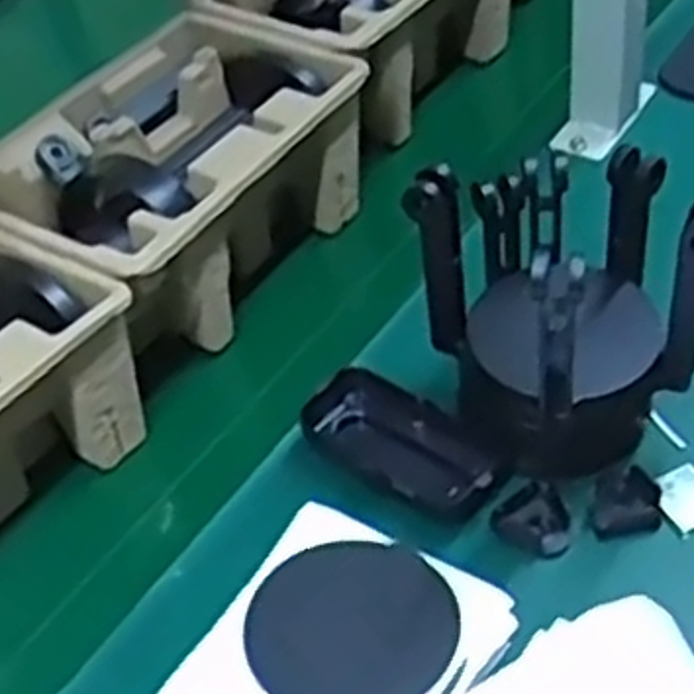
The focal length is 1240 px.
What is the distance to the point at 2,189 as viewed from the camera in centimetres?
71.4

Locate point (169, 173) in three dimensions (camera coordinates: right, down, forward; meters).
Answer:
(-0.097, -0.096, 0.711)

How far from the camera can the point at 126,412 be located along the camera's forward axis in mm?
679

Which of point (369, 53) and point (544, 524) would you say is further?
point (369, 53)

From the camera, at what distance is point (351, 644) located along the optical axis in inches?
21.83

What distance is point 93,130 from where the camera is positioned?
756 mm

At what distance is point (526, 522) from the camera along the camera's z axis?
61.9 cm

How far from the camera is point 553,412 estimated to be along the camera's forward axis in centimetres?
59.6

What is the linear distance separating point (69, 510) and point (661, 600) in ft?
1.061

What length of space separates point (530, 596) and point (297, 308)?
29.3 centimetres

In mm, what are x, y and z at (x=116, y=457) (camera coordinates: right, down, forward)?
(-124, 61, 690)

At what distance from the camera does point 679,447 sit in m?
0.647

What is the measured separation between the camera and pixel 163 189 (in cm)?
70.2

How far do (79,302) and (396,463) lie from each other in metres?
0.180

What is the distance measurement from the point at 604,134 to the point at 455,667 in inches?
17.40

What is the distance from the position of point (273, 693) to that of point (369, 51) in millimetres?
448

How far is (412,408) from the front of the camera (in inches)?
26.77

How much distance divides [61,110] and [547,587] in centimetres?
40.3

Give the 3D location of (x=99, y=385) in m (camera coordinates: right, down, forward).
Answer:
(-0.126, 0.020, 0.656)
